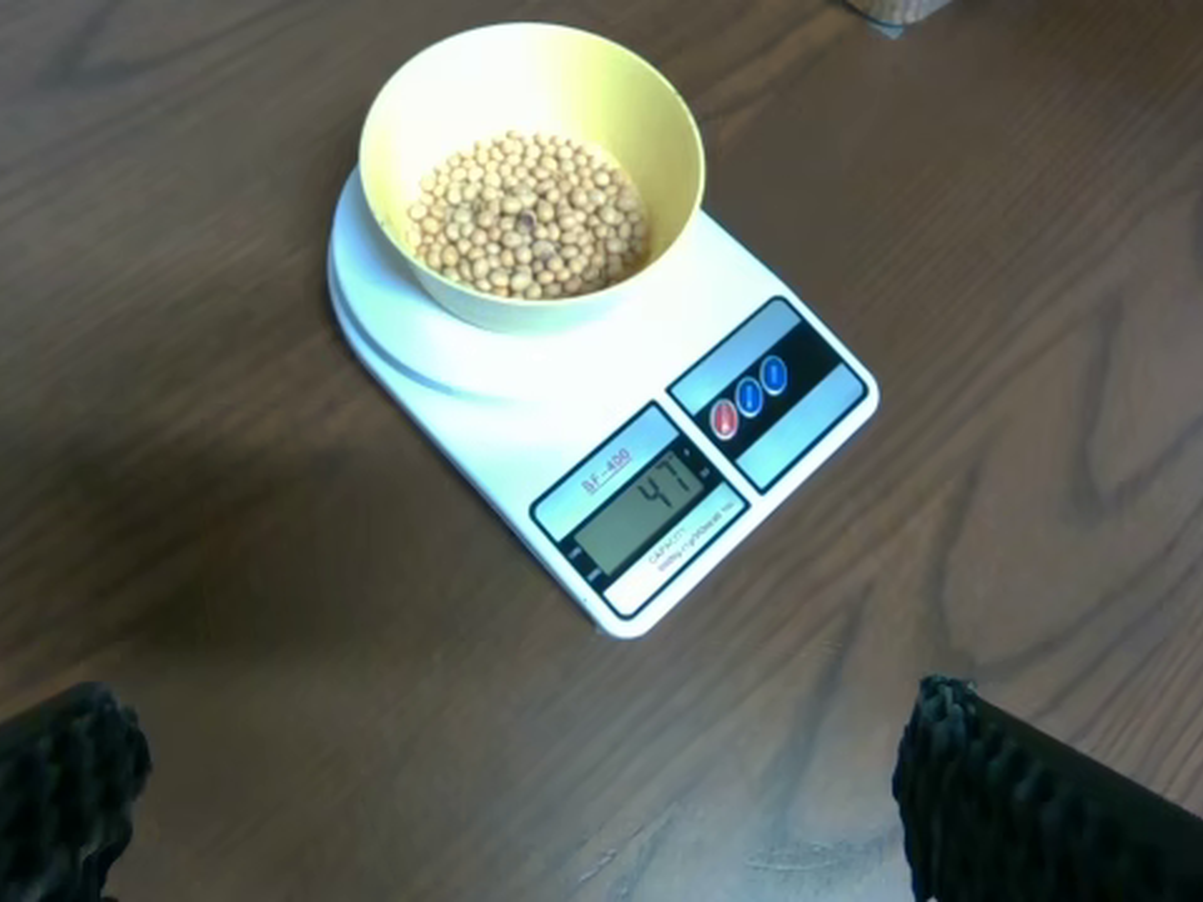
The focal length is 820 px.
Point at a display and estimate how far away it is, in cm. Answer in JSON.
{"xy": [657, 497], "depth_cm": 30.5}
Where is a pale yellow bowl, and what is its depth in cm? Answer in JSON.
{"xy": [525, 76], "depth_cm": 31.2}
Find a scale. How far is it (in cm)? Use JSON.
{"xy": [635, 429], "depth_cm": 31.1}
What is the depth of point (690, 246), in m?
0.336
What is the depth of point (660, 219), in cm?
30.4
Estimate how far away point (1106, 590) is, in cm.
31.7
